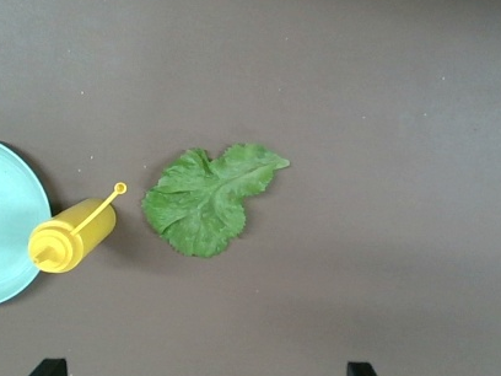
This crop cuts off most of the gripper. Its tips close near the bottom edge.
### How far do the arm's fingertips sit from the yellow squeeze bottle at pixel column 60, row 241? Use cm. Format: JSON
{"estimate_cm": 27.4}

